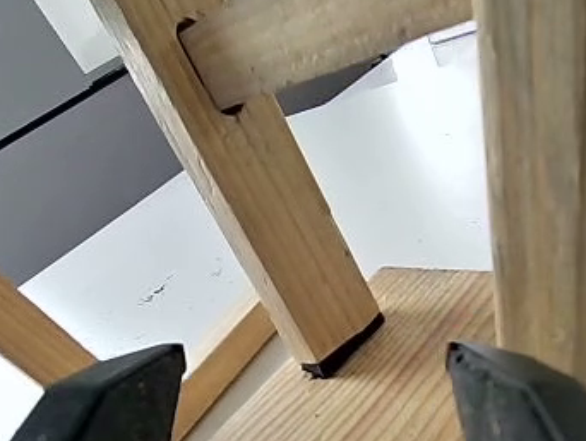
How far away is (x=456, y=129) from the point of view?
0.40m

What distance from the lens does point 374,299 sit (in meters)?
0.20

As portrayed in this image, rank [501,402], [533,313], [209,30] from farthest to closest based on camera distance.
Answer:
1. [209,30]
2. [533,313]
3. [501,402]

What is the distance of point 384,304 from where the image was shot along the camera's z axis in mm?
204

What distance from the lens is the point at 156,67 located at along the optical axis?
0.572 ft

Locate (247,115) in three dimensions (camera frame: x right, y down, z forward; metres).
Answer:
(-0.015, -0.033, 0.184)

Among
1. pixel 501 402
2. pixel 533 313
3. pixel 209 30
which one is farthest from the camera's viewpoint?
pixel 209 30

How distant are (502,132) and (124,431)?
80mm

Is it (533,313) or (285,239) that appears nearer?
(533,313)

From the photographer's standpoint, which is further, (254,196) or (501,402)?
(254,196)

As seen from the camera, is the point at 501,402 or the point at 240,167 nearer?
the point at 501,402

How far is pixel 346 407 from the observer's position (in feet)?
0.53

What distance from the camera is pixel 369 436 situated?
0.14 m

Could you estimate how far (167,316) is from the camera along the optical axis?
38.8cm

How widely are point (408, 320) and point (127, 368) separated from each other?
123 millimetres

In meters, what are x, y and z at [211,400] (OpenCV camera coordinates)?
(-0.041, 0.089, 0.250)

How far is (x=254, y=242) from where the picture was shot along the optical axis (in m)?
0.18

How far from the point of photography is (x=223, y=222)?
18.8 cm

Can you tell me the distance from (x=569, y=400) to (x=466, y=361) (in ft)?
0.09

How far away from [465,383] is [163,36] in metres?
0.14

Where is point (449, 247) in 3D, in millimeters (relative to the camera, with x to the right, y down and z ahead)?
(79, 13, 259)

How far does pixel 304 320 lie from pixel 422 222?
0.14 m
